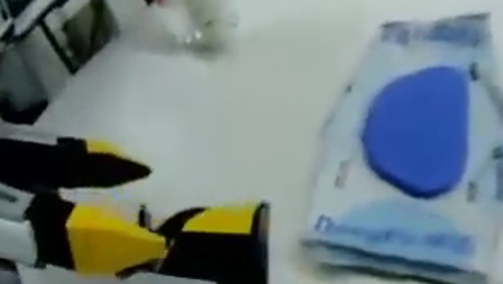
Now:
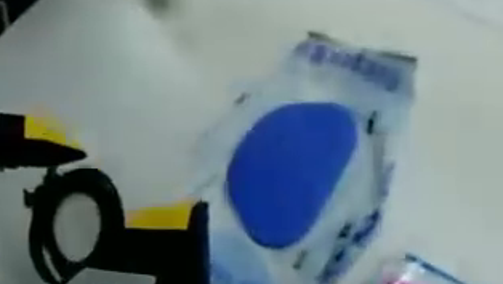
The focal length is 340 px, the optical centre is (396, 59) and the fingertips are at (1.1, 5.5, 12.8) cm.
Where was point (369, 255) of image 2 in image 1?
out of view
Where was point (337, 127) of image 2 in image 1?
[447, 82]
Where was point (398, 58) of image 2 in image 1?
[472, 18]
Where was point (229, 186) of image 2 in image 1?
[371, 158]
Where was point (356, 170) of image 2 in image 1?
[480, 107]
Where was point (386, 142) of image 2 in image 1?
[493, 80]
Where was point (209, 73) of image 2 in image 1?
[297, 83]
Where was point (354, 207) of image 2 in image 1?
[494, 134]
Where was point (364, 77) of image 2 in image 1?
[448, 41]
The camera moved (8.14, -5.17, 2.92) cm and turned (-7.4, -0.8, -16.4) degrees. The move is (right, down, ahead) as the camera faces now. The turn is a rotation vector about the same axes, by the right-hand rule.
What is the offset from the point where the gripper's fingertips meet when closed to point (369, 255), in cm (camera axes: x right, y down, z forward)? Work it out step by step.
Same point in image 1: out of view, so can't triangulate
Estimated depth: about 17.6 cm
Right of the camera: about -1.6 cm
Down from the camera: about 11.6 cm
Offset = (right, down, depth) - fingertips = (-1.6, 11.6, 17.6) - (1.1, 5.5, 12.8) = (-2.7, 6.1, 4.8) cm
Would the fingertips close on that exact spot? no
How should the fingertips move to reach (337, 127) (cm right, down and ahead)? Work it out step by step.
Same point in image 1: (447, 82)
Lens distortion: small
With the camera's turn undone = (447, 82) rotated by (7.4, 0.8, 16.4) degrees = (449, 53)
Disparity in x = 449 - 337 = 112 px
Pixels from centre = 449 - 396 = 53 px
Depth = (focal length * move right - pixels from centre * move ahead) / disparity = (340 * 8.14 - 53 * 2.92) / 112 = (2767.6 - 154.76) / 112 = 2612.84 / 112 = 23.3 cm
Right of the camera: about -4.2 cm
Down from the camera: about 4.8 cm
Offset = (right, down, depth) - fingertips = (-4.2, 4.8, 23.3) - (1.1, 5.5, 12.8) = (-5.3, -0.7, 10.5) cm
Would the fingertips close on that exact spot? no
